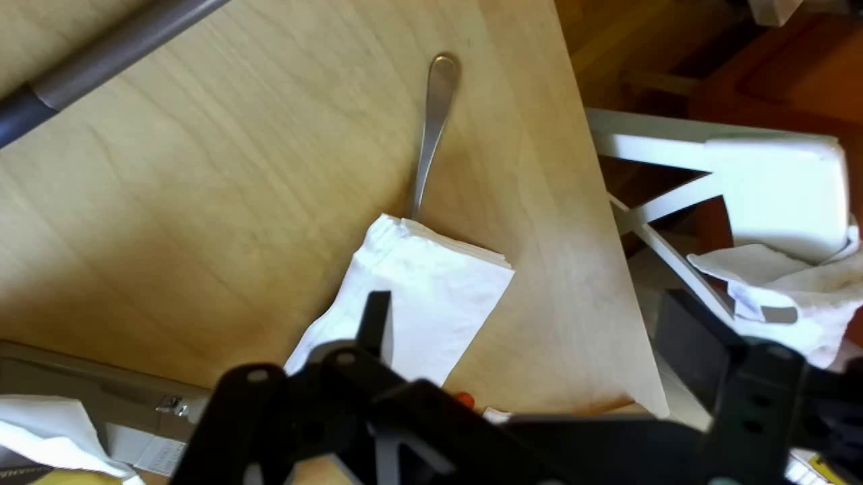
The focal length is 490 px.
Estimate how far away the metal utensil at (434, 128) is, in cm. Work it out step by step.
True size ≈ 10.7 cm
Opposite edges: (424, 192), (447, 53)
Size in pixels = √((447 - 424)² + (192 - 53)²) = 141 px
Distance = focal length · true size / size in pixels = 490 · 10.7 / 141 = 37.2 cm
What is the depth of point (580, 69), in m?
1.378
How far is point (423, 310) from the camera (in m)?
0.438
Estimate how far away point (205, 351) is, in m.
0.380
